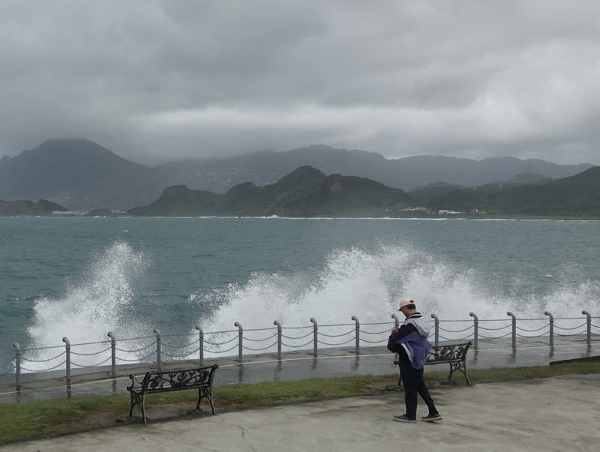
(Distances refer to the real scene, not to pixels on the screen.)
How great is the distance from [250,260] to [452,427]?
224 ft

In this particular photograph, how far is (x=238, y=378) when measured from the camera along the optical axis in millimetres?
15320

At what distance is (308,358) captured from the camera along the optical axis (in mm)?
18031

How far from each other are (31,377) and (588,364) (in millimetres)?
14313

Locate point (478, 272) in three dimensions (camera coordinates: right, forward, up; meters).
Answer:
(18.36, 64.00, -4.77)

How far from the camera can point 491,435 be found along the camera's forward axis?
9438mm

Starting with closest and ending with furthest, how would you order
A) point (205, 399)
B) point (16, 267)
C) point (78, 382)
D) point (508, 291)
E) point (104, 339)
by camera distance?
1. point (205, 399)
2. point (78, 382)
3. point (104, 339)
4. point (508, 291)
5. point (16, 267)

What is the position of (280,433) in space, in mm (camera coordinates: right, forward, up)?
(-295, 9609, -3202)

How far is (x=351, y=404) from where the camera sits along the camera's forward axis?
11648mm

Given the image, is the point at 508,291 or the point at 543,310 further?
the point at 508,291

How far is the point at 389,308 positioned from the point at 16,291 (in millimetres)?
31719

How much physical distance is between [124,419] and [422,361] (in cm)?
507

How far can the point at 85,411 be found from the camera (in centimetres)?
1102

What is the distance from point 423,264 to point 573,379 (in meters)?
48.2

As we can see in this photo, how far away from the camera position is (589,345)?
2062 cm

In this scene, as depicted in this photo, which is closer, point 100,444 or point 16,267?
point 100,444

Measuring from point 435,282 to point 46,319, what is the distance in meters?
23.9

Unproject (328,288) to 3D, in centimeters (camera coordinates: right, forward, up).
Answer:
(164, 3631, -367)

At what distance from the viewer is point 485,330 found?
2986 cm

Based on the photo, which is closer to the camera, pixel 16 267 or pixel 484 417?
pixel 484 417

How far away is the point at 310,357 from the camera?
1823 centimetres

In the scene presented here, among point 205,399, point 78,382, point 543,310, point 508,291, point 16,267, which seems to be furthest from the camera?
point 16,267

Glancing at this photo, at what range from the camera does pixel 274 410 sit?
11.2 metres
